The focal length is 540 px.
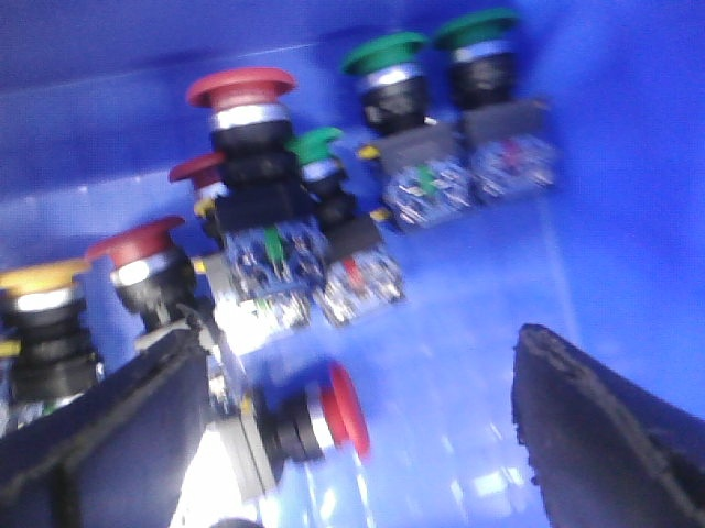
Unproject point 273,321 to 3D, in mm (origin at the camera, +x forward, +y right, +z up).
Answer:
(214, -32, -33)

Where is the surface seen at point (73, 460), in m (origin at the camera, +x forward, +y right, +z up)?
(0.066, -0.034, -0.027)

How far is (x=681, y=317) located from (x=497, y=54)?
0.122 meters

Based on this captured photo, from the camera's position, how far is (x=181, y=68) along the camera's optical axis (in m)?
0.235

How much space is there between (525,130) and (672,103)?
61 millimetres

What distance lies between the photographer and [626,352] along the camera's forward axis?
8.88 inches

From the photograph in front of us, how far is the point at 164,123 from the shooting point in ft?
0.772

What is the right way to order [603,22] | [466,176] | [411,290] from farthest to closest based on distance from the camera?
[411,290], [466,176], [603,22]

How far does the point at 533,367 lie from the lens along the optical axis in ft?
0.318

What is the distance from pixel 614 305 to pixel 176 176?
0.185 metres

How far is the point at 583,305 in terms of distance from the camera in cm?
24.9

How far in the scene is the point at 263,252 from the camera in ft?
0.606

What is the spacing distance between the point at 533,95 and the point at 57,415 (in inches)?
8.60

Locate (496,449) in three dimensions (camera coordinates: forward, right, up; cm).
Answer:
(24.8, 6.5, -9.6)

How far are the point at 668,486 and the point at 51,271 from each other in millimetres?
200

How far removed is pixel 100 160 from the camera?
232 millimetres

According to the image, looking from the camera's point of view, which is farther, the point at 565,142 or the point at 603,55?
the point at 565,142

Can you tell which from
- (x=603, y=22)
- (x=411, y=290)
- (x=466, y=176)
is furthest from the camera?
(x=411, y=290)

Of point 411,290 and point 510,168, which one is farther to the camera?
point 411,290

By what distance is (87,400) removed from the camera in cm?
7.9

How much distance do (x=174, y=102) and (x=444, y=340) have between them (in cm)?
16.0

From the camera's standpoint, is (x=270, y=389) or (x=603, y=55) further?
(x=270, y=389)

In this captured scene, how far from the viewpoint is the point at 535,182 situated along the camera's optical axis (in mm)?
228
